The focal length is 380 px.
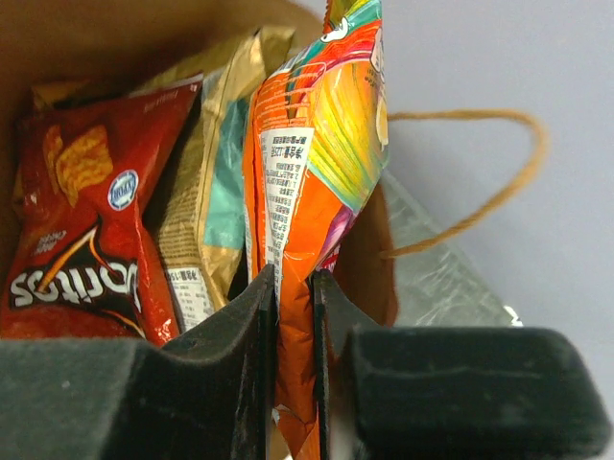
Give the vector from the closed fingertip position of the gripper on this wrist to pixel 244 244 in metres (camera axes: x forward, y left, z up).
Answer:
(0.048, 0.034, 0.008)

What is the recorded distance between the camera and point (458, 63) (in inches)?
13.24

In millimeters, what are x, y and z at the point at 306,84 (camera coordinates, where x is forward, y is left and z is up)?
(110, 2, 42)

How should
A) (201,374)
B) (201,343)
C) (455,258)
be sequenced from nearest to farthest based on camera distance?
(201,374), (201,343), (455,258)

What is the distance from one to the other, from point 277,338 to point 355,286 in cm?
12.1

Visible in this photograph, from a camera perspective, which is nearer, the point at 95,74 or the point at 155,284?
the point at 155,284

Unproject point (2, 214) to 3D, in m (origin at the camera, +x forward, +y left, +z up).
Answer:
(0.299, 0.250, 0.011)

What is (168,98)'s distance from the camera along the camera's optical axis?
24.8cm

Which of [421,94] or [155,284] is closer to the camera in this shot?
[155,284]

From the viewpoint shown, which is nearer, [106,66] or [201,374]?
[201,374]

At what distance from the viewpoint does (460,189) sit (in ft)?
1.53

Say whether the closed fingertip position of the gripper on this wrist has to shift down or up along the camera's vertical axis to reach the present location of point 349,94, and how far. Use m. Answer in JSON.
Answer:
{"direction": "up", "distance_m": 0.054}

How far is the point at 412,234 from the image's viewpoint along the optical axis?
531 mm

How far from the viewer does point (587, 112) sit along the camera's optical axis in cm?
29.5

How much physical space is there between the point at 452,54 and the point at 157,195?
27.6 cm

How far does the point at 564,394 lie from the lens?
3.0 centimetres

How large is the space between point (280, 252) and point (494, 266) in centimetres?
51.0

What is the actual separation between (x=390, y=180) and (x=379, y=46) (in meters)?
0.43

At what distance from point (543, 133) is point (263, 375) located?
35.1cm

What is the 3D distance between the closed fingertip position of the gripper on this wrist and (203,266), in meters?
0.07

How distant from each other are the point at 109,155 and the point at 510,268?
0.50 m

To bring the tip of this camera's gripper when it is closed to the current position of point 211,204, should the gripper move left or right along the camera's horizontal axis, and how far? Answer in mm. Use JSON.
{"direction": "left", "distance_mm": 49}

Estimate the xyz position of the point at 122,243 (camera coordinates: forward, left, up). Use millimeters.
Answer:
(231, 118, -10)

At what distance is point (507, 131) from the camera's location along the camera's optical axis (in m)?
0.36

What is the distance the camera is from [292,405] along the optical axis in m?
0.12

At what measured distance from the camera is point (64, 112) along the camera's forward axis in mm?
283

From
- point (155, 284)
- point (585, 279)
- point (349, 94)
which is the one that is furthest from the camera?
point (585, 279)
